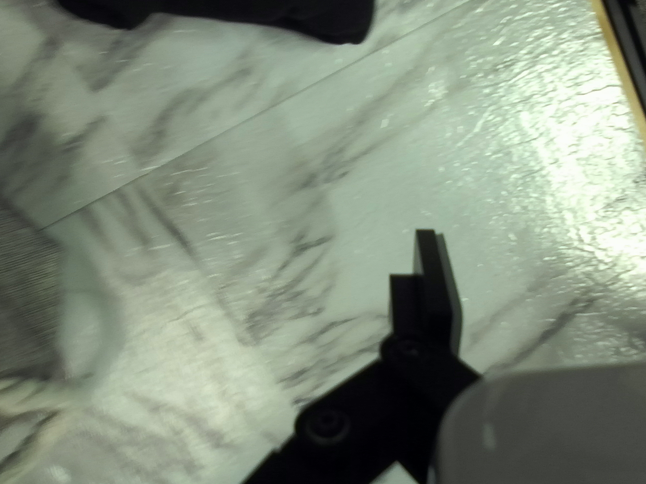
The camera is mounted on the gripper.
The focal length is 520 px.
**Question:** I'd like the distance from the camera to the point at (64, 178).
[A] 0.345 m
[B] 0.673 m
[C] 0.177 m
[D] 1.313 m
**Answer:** [A]

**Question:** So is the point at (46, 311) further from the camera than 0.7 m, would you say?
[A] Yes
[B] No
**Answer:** [B]

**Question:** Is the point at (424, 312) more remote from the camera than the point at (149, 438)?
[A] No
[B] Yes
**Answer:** [A]

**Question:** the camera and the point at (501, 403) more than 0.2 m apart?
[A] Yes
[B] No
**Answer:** [B]

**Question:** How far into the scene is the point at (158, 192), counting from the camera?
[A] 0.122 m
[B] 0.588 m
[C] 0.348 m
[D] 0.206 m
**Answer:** [C]

